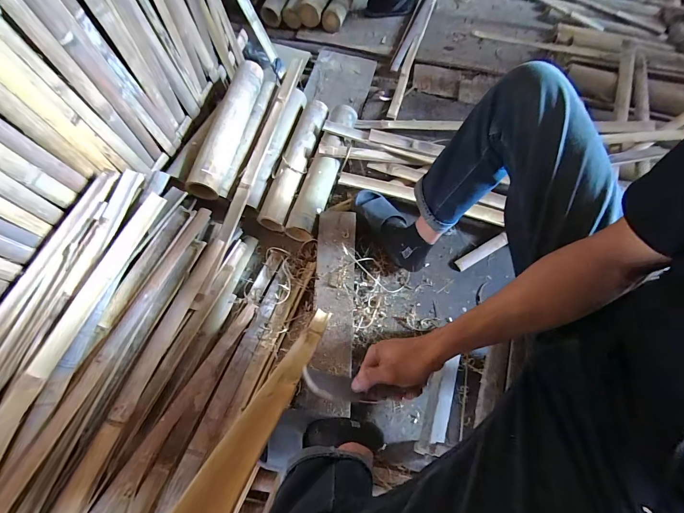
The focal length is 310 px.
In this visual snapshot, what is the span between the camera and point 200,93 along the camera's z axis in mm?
1039

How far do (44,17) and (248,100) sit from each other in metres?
0.522

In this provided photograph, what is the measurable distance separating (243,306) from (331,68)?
103.4cm

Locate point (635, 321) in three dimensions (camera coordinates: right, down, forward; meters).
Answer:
(0.287, 0.063, 0.302)

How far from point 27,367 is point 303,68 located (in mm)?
1330

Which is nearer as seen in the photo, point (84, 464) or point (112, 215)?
point (84, 464)

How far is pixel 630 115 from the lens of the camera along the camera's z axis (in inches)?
42.91

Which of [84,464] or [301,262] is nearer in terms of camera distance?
[84,464]

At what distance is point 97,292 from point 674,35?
7.785 ft

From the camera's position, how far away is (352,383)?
0.424 metres

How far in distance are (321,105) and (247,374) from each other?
0.905m

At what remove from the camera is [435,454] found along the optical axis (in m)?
0.645

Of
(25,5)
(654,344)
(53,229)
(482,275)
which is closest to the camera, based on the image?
(654,344)

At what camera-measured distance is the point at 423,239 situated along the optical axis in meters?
0.802

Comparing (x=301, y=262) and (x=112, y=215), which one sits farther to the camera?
(x=301, y=262)

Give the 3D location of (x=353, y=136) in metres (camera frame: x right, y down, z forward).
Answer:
(0.039, -0.395, 1.022)

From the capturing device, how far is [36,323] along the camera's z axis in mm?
623

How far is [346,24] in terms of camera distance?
4.619 feet

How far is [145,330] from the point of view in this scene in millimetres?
738

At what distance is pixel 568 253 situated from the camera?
0.401 meters

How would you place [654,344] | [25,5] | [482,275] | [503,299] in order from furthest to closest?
1. [482,275]
2. [25,5]
3. [503,299]
4. [654,344]

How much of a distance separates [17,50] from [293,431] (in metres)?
0.934

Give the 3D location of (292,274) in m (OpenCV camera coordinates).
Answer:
(-0.145, 0.052, 0.902)
